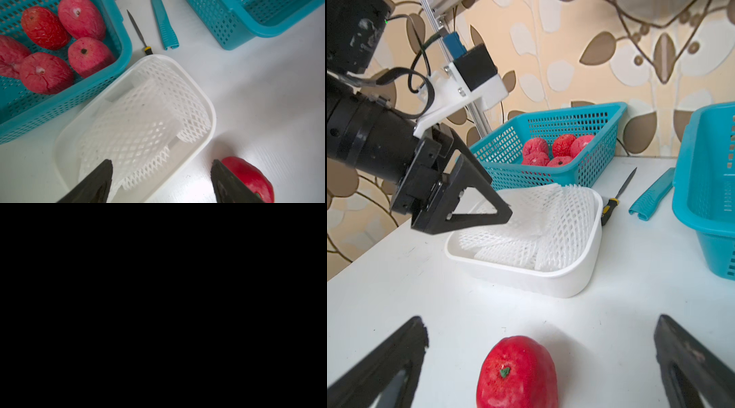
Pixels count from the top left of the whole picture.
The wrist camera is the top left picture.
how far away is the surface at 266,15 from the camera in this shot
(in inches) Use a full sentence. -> From the viewpoint of this photo, the surface at 266,15 is 10.0 in away.
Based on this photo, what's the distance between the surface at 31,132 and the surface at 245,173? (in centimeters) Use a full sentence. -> The direct distance between the surface at 31,132 and the surface at 245,173 works out to 41.2 cm.
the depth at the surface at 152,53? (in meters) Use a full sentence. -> The distance from the camera to the surface at 152,53 is 0.251 m.
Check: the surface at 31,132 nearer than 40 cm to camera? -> yes
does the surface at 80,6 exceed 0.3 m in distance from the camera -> no
